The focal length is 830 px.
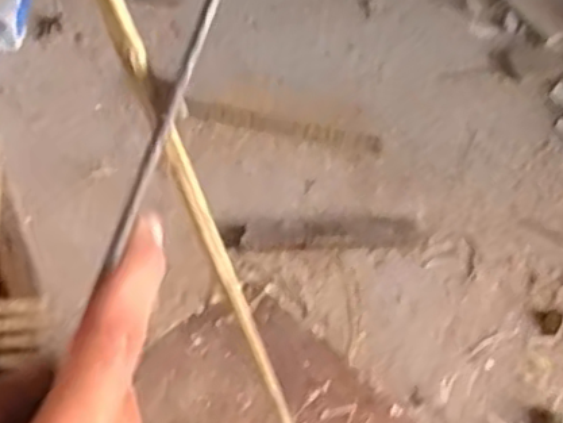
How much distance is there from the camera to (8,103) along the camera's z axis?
1090 mm

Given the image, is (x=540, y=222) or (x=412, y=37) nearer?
(x=540, y=222)

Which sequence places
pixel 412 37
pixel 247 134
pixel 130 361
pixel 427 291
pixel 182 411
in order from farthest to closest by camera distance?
1. pixel 412 37
2. pixel 247 134
3. pixel 427 291
4. pixel 182 411
5. pixel 130 361

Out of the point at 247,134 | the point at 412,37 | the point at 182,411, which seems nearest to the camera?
the point at 182,411

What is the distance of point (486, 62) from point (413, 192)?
0.297 metres

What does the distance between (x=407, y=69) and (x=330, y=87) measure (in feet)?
0.428

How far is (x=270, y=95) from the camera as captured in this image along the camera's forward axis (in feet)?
3.639

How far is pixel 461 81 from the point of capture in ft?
3.881

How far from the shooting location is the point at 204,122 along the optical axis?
3.504 ft

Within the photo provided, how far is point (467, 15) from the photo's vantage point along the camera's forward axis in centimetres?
127.9

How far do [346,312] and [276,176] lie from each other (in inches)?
8.40

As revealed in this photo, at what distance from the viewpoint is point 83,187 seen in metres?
1.012

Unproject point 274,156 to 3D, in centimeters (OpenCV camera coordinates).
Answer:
(-0.8, -7.0, 106.2)

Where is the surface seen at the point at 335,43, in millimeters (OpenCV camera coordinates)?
(79, -243, 1210)

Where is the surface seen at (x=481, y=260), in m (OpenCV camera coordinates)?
(0.241, 0.059, 0.992)

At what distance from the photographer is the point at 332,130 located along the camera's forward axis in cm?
107.4

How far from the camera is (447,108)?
1.143 meters

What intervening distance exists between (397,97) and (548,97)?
22.5 centimetres

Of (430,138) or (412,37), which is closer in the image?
(430,138)

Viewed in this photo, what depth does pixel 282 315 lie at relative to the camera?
67.2 cm

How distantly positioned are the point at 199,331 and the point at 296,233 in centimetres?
34.0

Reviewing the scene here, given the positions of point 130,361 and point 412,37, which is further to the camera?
point 412,37

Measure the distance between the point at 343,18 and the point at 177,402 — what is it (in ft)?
2.590
